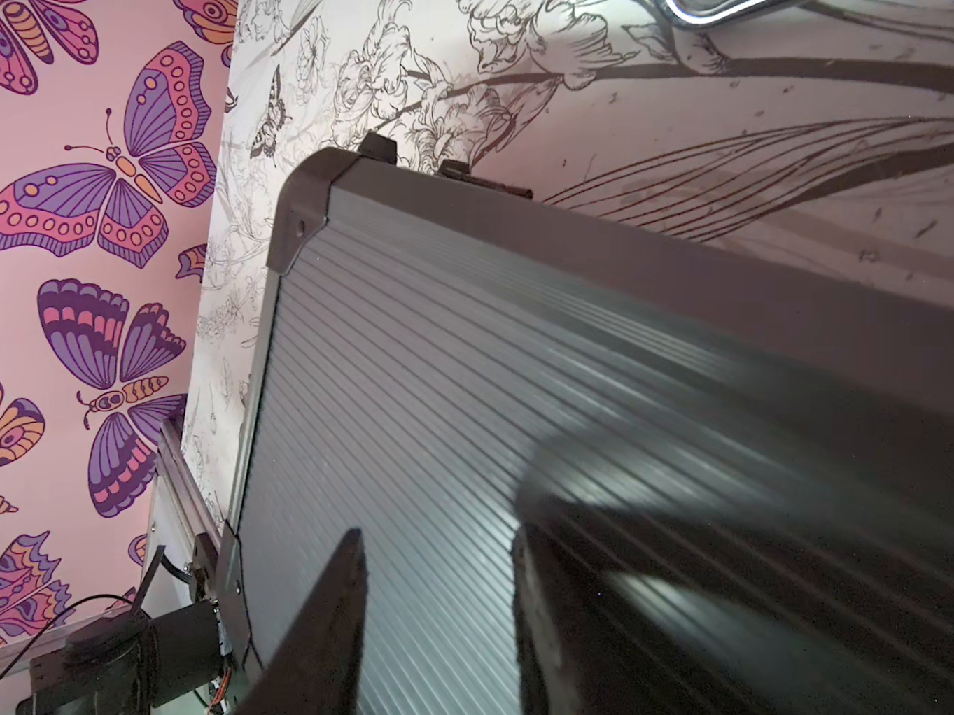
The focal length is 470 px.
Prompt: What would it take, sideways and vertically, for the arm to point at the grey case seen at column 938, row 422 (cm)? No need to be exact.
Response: 6 right / 5 up

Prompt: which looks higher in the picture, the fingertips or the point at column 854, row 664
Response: the fingertips

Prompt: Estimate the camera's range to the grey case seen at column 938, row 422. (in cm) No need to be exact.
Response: 6

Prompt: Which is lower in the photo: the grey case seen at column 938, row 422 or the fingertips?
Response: the fingertips

